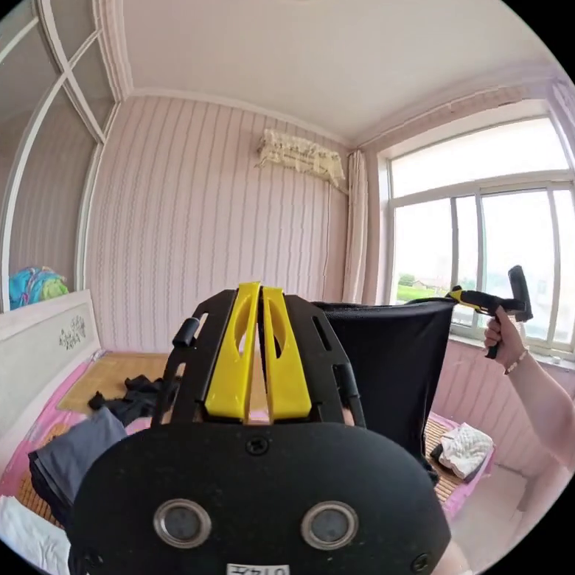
Range to the point at (292,276) in cm? 252 cm
Range to the point at (220,154) in cm? 191 cm
Range to the point at (416,222) in cm? 235 cm
Range to the point at (175,307) in cm? 191 cm
Range to the point at (369,220) in cm? 266 cm
Range to the point at (392,166) in cm? 262 cm
What distance is there between the point at (392,166) and the point at (220,154) in cm? 247 cm
